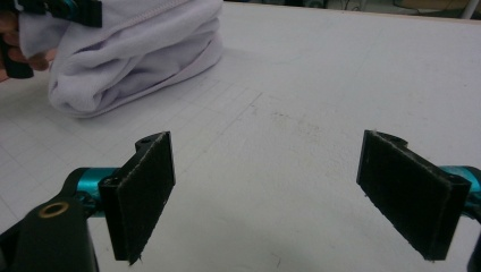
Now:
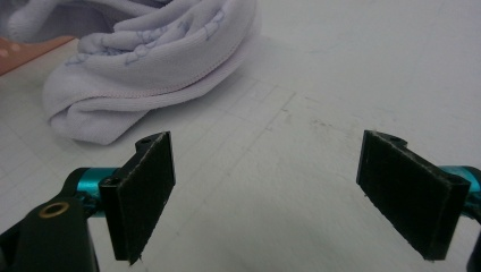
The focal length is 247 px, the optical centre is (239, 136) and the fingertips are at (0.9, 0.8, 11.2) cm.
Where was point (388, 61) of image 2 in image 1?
[336, 70]
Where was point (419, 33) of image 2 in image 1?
[362, 50]
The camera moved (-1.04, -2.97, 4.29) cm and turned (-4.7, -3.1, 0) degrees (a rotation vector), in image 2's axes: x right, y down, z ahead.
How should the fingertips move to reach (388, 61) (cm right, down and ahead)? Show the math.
In image 1: (336, 70)
Lens distortion: small
Without the rotation = (336, 70) rotated by (4.7, 3.1, 0) degrees = (355, 46)
Shift in x = 355 - 388 = -33 px
Pixels from centre = 355 - 239 = 116 px
Depth = (focal length * move right - pixels from centre * move ahead) / shift = (247 * (-1.04) - 116 * 4.29) / (-33) = (-256.88 - 497.64) / (-33) = -754.52 / (-33) = 22.9 cm
Right of the camera = (x - centre x) * depth / focal length = (388 - 239) * 22.9 / 247 = 13.8 cm
Down from the camera = (y - centre y) * depth / focal length = (61 - 136) * 22.9 / 247 = -7.0 cm
Offset = (right, down, depth) - fingertips = (13.8, -7.0, 22.9) - (0.9, 0.8, 11.2) = (12.9, -7.8, 11.7) cm
Between the fingers? no
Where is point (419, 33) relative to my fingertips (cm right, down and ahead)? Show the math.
In image 1: (362, 50)
Lens distortion: small
Without the rotation = (362, 50) rotated by (4.7, 3.1, 0) degrees = (384, 24)
Shift in x = 384 - 419 = -35 px
Pixels from centre = 384 - 239 = 145 px
Depth = (focal length * move right - pixels from centre * move ahead) / shift = (247 * (-1.04) - 145 * 4.29) / (-35) = (-256.88 - 622.05) / (-35) = -878.93 / (-35) = 25.1 cm
Right of the camera: about 18.5 cm
Down from the camera: about -10.6 cm
Offset = (right, down, depth) - fingertips = (18.5, -10.6, 25.1) - (0.9, 0.8, 11.2) = (17.6, -11.4, 13.9) cm
Between the fingers? no
